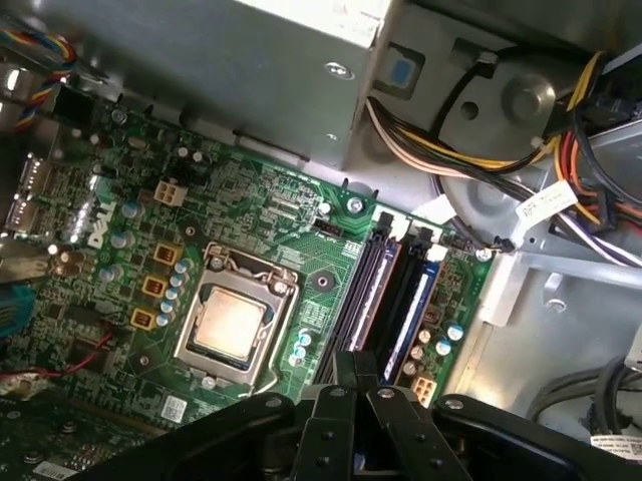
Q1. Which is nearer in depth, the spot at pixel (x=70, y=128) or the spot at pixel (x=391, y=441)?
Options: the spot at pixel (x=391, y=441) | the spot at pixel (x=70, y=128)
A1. the spot at pixel (x=391, y=441)

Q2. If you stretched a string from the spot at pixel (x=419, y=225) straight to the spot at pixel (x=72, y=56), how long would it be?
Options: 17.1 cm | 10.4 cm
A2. 17.1 cm

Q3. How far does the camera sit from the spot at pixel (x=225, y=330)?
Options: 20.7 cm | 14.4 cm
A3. 20.7 cm

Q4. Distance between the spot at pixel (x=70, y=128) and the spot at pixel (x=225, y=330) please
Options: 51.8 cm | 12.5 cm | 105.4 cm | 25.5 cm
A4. 12.5 cm

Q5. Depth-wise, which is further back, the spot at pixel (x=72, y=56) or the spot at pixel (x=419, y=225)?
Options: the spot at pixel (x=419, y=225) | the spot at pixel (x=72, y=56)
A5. the spot at pixel (x=419, y=225)

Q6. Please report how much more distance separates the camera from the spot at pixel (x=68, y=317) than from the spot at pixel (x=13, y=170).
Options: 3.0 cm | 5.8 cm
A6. 5.8 cm

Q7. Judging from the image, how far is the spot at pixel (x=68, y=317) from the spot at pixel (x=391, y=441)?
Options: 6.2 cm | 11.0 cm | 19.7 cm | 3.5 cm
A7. 19.7 cm

